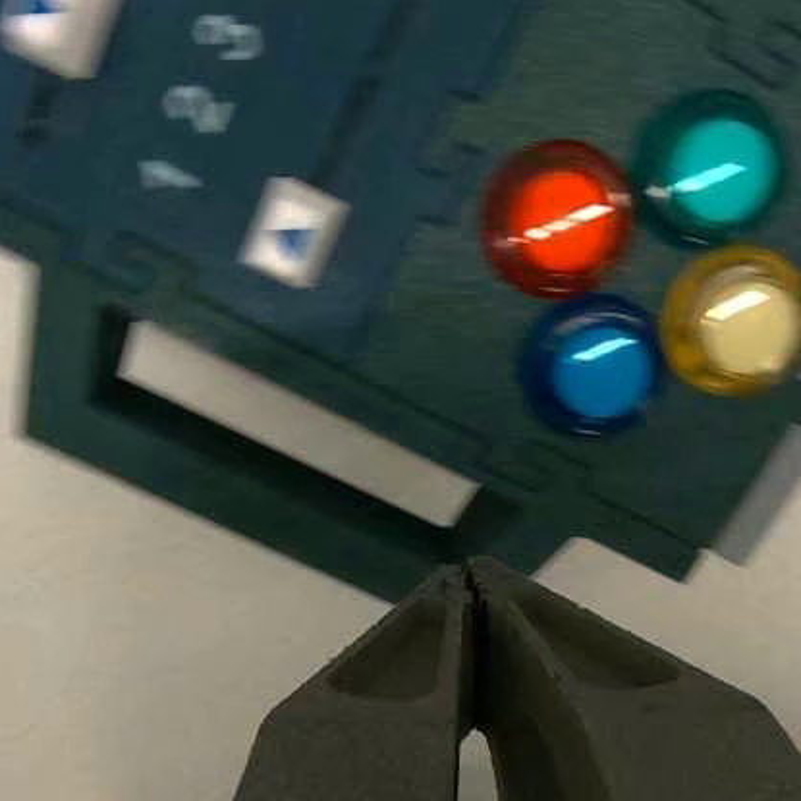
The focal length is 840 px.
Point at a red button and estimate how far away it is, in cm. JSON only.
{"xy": [560, 195], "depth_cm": 17.0}
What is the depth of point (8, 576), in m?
0.292
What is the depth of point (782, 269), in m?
0.183
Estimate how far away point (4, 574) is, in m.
0.292
